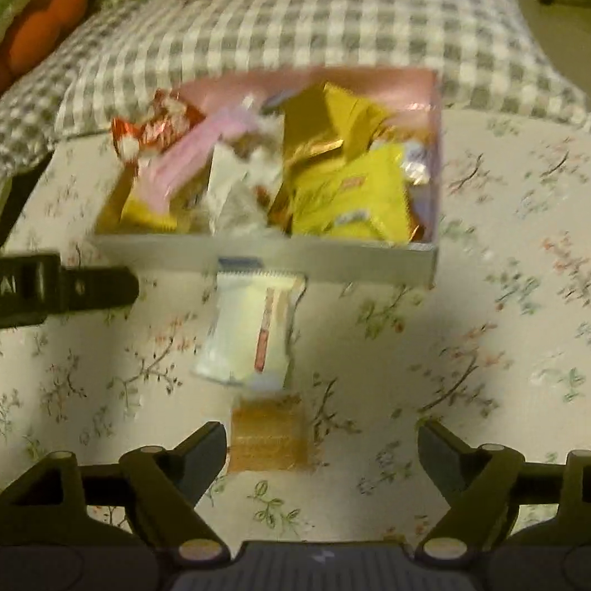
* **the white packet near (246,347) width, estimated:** 5 cm
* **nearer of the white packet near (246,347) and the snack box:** The white packet
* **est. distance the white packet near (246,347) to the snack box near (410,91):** 27 cm
